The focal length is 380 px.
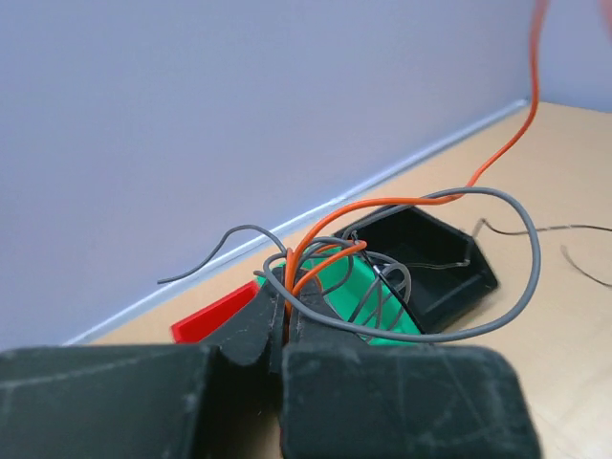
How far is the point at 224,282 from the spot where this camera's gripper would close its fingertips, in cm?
50.1

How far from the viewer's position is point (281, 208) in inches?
27.65

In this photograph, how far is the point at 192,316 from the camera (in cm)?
46.1

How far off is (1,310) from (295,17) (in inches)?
24.38

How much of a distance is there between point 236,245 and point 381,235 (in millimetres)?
276

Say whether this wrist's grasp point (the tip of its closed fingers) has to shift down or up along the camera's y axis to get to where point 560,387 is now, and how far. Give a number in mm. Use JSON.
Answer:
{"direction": "down", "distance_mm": 134}

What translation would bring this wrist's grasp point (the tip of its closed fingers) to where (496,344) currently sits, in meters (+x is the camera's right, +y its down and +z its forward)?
(0.216, 0.107, 0.266)

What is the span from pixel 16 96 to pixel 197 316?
34.4 cm

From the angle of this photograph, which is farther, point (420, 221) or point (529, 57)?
point (529, 57)

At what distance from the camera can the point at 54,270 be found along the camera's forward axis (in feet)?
1.845

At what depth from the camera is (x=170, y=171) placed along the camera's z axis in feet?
1.887

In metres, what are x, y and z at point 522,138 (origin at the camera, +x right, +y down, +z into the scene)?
(0.424, -0.192, 0.736)

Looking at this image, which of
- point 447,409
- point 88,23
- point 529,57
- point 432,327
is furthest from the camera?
point 529,57

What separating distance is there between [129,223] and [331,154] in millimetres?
367

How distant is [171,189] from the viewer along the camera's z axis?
58.9 centimetres

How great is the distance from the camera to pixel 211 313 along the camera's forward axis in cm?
46.4

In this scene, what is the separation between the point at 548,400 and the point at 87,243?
2.047 feet

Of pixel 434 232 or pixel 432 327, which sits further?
pixel 434 232

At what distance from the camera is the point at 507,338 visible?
0.417 m

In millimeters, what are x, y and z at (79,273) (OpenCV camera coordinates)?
(-360, 61, 583)

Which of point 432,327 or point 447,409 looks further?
point 432,327

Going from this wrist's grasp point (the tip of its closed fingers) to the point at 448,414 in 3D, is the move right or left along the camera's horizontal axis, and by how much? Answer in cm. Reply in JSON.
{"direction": "right", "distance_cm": 1.7}

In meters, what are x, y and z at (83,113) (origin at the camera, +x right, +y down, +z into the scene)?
(-0.295, -0.159, 0.486)

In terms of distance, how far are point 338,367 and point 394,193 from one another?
694 mm

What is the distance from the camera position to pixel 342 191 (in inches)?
29.56

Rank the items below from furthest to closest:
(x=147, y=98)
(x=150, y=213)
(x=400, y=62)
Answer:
(x=400, y=62), (x=150, y=213), (x=147, y=98)

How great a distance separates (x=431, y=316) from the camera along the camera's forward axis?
41.9cm
